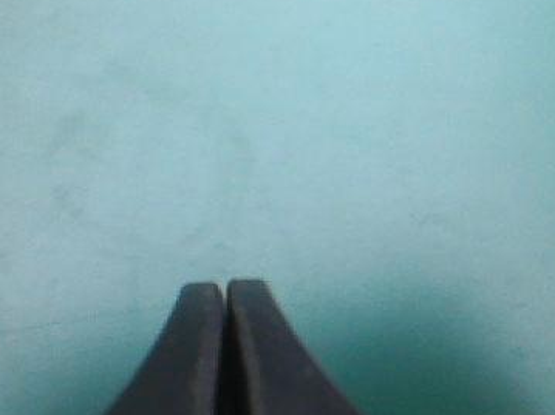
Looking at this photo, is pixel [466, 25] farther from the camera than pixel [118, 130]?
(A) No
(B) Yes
(B) Yes

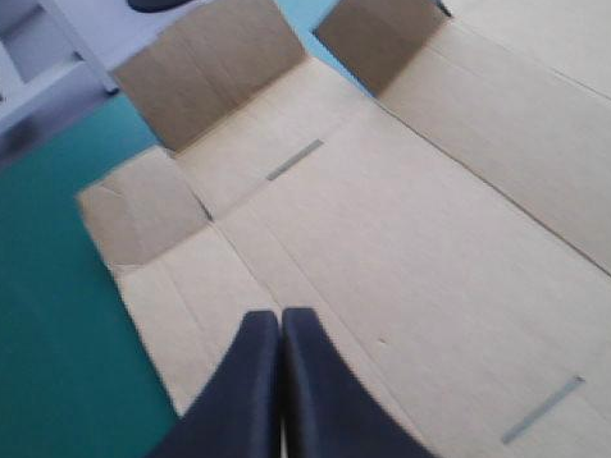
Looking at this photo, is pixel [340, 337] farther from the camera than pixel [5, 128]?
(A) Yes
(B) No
(B) No

